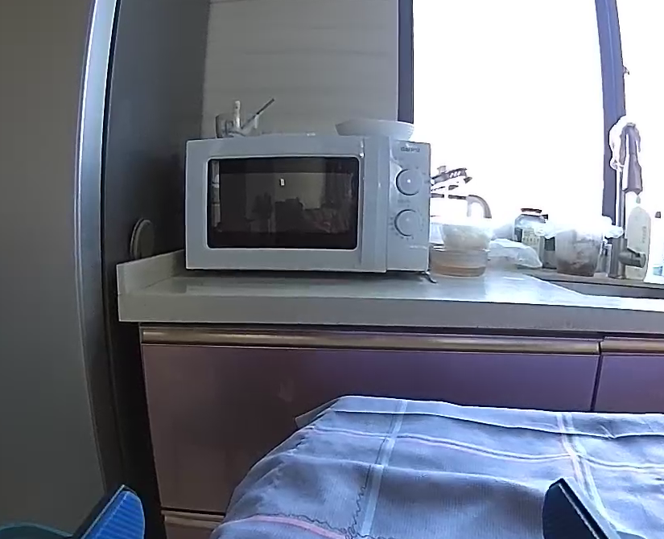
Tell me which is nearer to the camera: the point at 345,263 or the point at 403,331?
the point at 403,331

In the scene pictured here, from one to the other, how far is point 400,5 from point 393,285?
871mm

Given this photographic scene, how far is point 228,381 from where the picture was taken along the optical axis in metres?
0.714

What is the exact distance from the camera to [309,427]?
17.42 inches

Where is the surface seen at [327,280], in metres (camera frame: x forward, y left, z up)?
(0.870, 0.007, -0.019)

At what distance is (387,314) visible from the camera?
0.706 m

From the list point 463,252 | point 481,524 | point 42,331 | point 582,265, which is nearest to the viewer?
point 481,524

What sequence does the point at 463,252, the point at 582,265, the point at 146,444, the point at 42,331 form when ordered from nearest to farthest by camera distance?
the point at 42,331
the point at 146,444
the point at 463,252
the point at 582,265

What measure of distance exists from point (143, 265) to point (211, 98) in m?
0.638

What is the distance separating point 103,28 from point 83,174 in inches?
8.99

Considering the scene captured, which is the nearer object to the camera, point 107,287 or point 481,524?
point 481,524

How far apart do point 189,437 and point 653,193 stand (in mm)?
1393

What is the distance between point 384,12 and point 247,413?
3.555 feet

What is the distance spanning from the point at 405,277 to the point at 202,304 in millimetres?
395

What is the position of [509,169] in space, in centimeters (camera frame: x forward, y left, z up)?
(135.5, -50.8, 30.2)

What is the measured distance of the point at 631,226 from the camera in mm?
1177

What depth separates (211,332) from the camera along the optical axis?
712mm

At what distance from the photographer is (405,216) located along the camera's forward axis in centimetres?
89.8

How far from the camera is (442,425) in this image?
1.448ft

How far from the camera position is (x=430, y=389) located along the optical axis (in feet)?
2.327

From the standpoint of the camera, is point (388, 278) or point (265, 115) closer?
point (388, 278)

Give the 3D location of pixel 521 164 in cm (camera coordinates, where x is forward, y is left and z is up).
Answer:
(135.5, -54.5, 32.0)

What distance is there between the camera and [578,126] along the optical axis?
1.348 meters
